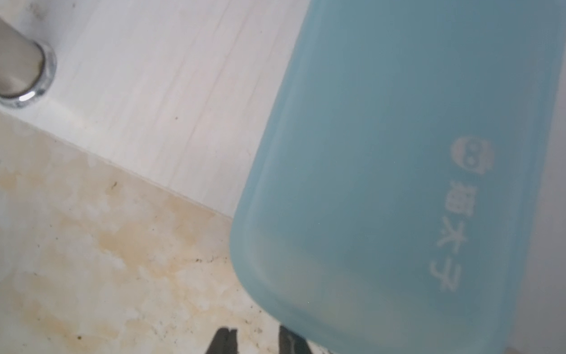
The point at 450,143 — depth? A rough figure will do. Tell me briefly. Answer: Maybe 9 cm.
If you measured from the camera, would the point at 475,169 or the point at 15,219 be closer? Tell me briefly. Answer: The point at 475,169 is nearer the lens.
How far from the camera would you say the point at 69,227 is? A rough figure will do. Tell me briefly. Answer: That's 18 cm.
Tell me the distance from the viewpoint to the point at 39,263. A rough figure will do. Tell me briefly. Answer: Somewhere near 17 cm.
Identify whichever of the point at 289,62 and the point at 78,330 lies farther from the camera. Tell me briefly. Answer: Probably the point at 78,330.
